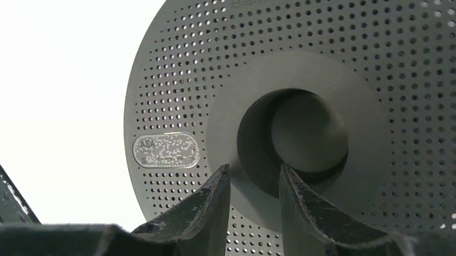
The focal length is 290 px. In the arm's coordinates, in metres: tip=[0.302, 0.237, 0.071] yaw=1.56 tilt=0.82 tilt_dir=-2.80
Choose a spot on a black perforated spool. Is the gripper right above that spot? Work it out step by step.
Black perforated spool: pixel (423, 33)
Spot straight below the gripper: (254, 171)
Error right in the image ≈ 0.072 m
Error up in the image ≈ 0.063 m
Image right, in the arm's axes = (cos(yaw), sin(yaw)) = (cos(1.56), sin(1.56)) = (0.011, 1.000)
Image up, in the arm's axes = (-sin(yaw), cos(yaw)) = (-1.000, 0.011)
Move = error right × image right + error up × image up = 0.072 × (0.011, 1.000) + 0.063 × (-1.000, 0.011) = (-0.062, 0.073) m
Goal = tip + move = (0.302, 0.237) + (-0.062, 0.073) = (0.240, 0.310) m
Distance to move = √((-0.062)² + 0.073²) = 0.096 m
Lined up (within 0.02 m)? 0.096 ≥ 0.02, so no
